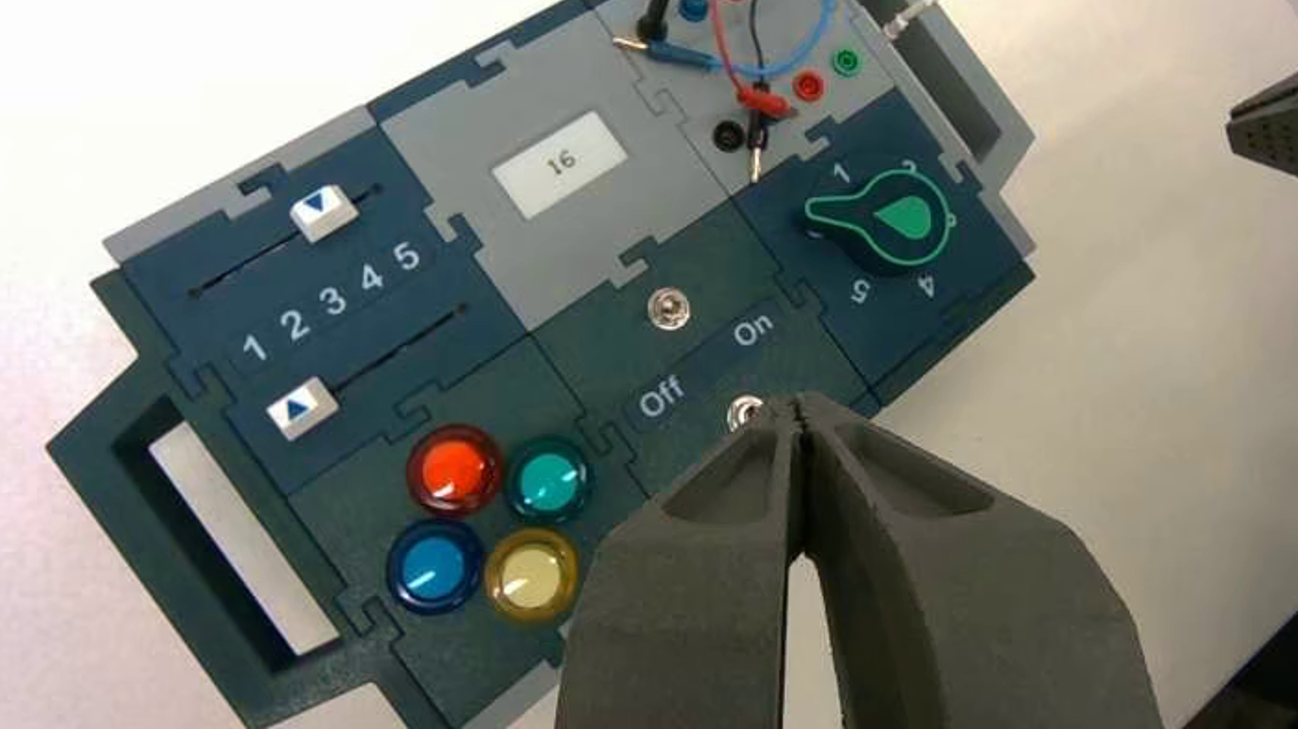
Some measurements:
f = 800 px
(1) Give me the width of the small display, please.
Solution: Just about 25 mm.
(2) How long is the small display from one end to the other?
Solution: close to 48 mm
(3) Not the pixel distance, the real one: how far is the small display at [560, 163] from the knob at [879, 222]?
Solution: Best guess: 133 mm.
